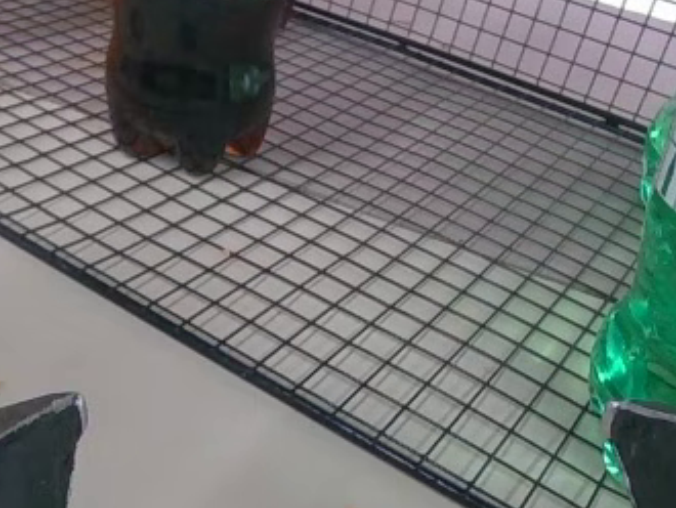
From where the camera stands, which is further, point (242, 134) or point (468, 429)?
point (242, 134)

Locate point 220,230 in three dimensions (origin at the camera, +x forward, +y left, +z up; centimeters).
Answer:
(27.0, 3.9, 0.8)

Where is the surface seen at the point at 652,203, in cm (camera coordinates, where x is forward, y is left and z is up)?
(18.7, -7.0, 1.1)

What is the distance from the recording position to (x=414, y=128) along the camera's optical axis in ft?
1.230

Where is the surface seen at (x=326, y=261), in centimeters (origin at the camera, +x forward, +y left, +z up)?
(26.7, 0.4, -0.3)

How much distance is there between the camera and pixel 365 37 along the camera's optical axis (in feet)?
1.521

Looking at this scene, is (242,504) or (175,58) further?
(175,58)

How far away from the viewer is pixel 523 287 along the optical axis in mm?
277

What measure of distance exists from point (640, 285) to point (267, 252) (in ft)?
0.379

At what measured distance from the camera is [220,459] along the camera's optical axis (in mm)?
187

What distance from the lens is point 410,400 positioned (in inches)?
8.46

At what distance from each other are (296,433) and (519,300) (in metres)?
0.104

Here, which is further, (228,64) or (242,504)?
(228,64)

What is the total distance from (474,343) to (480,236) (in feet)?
0.217

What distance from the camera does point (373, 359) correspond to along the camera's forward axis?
228mm

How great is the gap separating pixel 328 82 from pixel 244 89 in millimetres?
116

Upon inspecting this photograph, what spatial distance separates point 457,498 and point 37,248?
141mm

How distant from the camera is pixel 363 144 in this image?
0.351m

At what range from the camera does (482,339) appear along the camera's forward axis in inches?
9.74

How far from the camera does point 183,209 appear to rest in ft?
0.906

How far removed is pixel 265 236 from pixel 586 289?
4.41 inches
